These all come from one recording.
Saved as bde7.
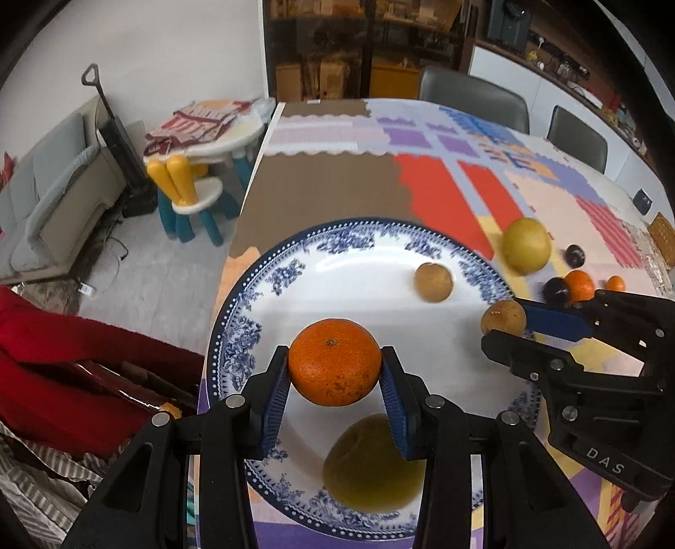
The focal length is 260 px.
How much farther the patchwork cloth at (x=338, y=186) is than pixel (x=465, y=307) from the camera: 8 centimeters.
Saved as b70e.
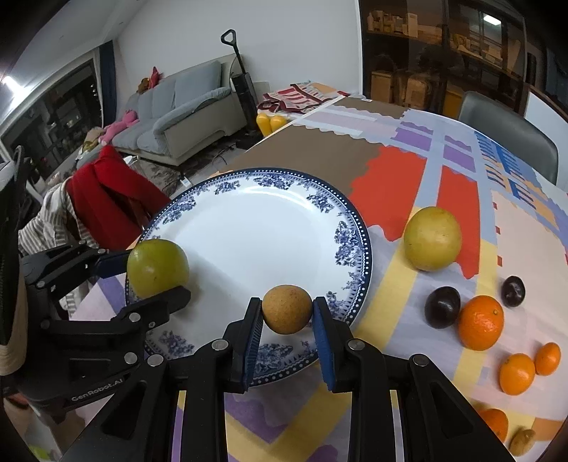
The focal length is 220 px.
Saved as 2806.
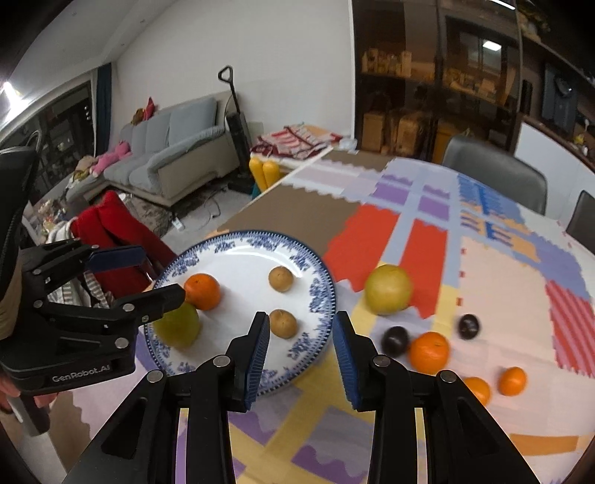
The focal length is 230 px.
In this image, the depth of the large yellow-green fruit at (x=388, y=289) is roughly 20 centimeters.
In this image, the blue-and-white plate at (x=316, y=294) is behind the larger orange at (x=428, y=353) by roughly 8 centimeters.
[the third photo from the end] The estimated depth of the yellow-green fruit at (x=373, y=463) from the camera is 8 centimeters.
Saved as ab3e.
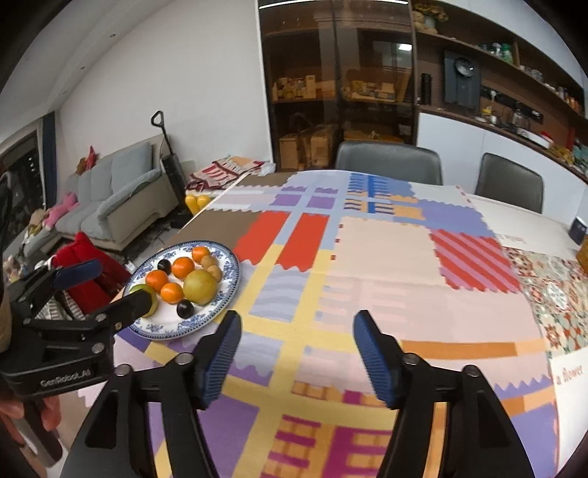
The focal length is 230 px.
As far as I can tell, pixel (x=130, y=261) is 155 centimeters from the camera.
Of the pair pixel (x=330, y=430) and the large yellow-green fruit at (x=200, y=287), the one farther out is the large yellow-green fruit at (x=200, y=287).
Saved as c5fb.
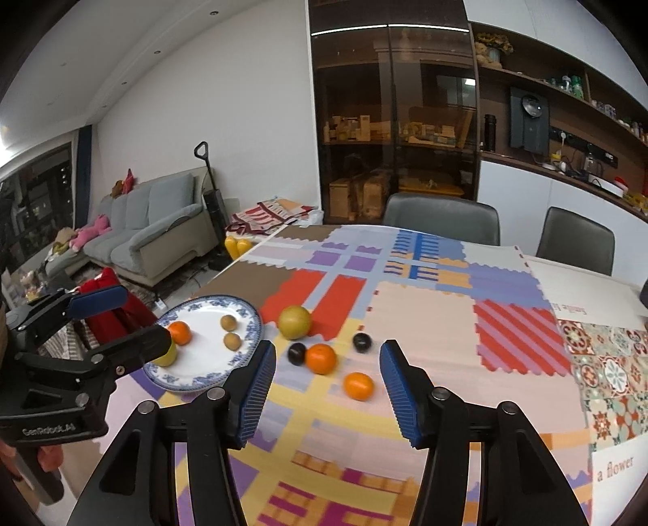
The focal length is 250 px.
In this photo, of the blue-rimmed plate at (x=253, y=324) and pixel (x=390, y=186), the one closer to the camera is the blue-rimmed plate at (x=253, y=324).
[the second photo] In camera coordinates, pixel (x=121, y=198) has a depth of 33 centimeters.
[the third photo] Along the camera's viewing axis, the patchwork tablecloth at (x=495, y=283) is 23 centimeters out.
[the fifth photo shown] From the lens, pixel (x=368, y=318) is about 39 centimeters away.
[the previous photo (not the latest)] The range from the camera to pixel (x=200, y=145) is 167 centimeters.
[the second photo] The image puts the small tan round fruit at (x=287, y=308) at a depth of 10 centimeters.
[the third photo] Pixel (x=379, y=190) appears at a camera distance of 40 centimeters.
